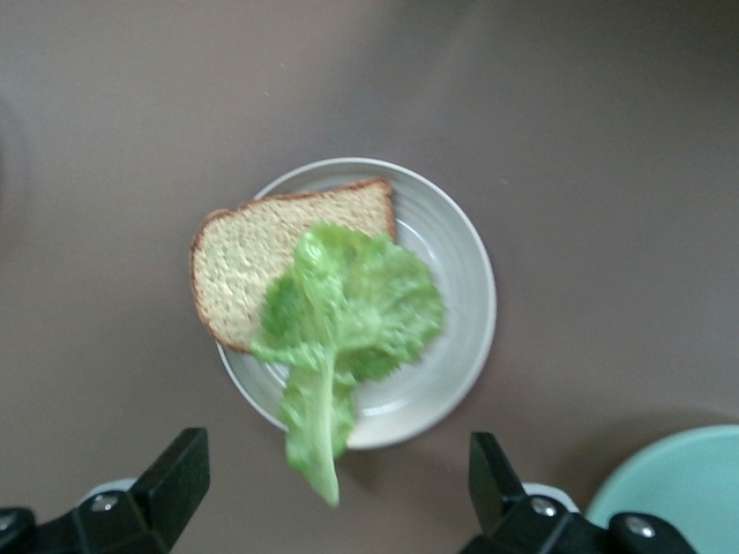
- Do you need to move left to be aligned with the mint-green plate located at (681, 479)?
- No
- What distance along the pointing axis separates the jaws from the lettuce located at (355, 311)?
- 13.0 cm
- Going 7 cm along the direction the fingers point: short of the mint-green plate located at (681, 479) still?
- Yes
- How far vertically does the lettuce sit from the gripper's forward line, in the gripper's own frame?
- Up by 2.4 cm
